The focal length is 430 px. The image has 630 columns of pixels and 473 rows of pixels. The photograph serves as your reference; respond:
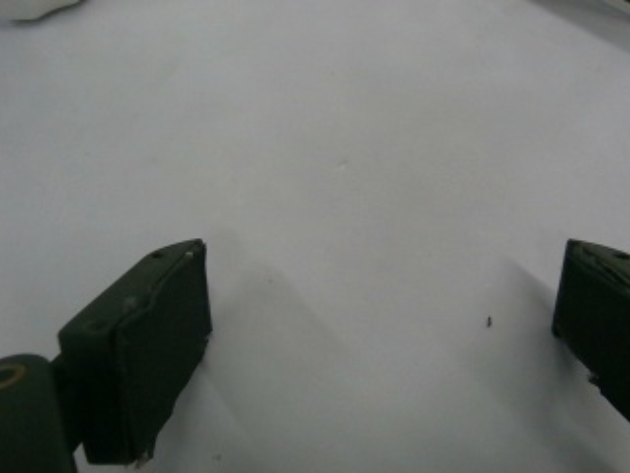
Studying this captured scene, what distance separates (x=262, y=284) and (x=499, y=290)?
2.30 inches

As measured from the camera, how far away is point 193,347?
85 millimetres

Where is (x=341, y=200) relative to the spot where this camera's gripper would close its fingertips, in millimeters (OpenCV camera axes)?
(-9, -16, 5)

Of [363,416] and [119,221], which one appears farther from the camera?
[119,221]

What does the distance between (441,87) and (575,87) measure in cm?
4.2

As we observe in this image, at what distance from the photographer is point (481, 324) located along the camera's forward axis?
99 mm

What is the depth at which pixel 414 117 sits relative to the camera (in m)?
0.128

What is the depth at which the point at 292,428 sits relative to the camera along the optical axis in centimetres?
9.3

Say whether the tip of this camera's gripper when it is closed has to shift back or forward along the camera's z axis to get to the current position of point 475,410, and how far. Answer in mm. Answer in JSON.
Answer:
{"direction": "back", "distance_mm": 21}

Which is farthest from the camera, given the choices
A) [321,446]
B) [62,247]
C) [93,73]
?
[93,73]

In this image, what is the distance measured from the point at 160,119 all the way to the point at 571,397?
0.134 meters

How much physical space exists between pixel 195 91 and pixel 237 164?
0.107 ft

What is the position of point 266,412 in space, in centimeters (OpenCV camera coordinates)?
(-1.0, 3.9, 9.5)

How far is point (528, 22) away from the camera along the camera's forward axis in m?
0.143

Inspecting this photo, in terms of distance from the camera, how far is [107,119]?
136 mm

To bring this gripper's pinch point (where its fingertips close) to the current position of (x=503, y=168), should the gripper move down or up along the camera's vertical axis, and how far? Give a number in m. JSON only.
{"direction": "up", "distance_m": 0.026}

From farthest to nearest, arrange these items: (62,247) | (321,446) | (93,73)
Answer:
(93,73) → (62,247) → (321,446)

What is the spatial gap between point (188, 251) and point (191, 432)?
41mm

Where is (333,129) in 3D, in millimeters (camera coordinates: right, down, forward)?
(6, -32, 128)

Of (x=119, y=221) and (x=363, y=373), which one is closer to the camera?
(x=363, y=373)

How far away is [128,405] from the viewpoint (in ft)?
0.206

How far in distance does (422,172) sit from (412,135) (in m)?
0.013

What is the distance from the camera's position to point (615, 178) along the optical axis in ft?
0.373

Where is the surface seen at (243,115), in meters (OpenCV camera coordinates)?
(-0.022, -0.037, 0.133)

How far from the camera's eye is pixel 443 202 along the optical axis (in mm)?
114

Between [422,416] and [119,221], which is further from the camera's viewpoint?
[119,221]

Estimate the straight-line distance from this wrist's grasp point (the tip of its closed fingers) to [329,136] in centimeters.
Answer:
4.1
